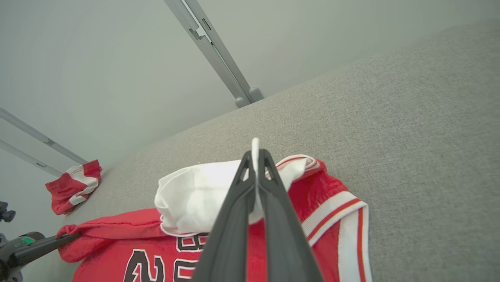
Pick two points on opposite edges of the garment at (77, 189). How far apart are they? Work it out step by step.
Actual size ≈ 8.5 cm
Opposite edges: (66, 171), (85, 200)
Apparent size = √((85 - 66)² + (200 - 171)²) = 35 px
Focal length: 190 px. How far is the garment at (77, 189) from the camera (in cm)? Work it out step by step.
Depth = focal length × actual size / apparent size = 190 × 8.5 / 35 = 46.1 cm
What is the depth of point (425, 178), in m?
0.15
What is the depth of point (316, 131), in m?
0.23
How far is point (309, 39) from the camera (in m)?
0.56
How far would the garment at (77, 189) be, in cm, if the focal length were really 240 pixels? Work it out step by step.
Depth = focal length × actual size / apparent size = 240 × 8.5 / 35 = 58.3 cm
